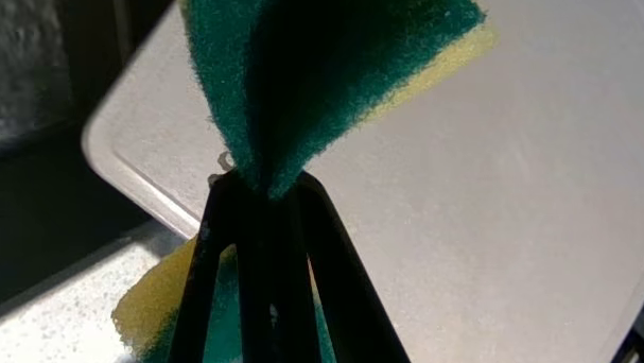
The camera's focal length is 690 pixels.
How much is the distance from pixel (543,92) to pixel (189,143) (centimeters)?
21 centimeters

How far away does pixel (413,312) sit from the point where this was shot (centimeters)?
34 centimeters

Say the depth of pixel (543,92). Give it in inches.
15 inches

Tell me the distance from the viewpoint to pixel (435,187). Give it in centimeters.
34 centimeters

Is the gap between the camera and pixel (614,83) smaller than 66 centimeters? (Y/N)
Y

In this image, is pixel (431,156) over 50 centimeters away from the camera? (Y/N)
N

